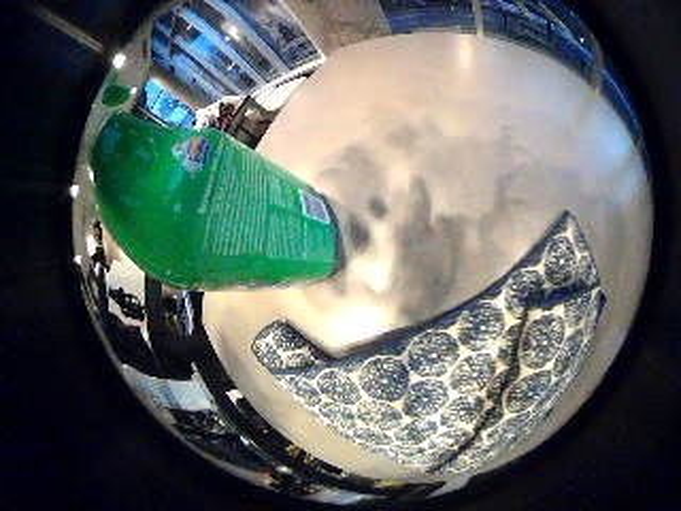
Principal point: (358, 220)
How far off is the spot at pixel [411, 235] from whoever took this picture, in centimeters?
The spot at pixel [411, 235] sits about 13.5 cm away.
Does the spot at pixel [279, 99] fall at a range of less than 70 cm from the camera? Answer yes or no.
no
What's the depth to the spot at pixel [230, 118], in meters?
Roughly 0.804 m from the viewpoint.
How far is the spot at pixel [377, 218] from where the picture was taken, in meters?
About 0.152 m from the camera.
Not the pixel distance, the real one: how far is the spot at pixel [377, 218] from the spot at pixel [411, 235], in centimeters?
It's about 3.6 cm.
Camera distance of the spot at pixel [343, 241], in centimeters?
15.8 cm.
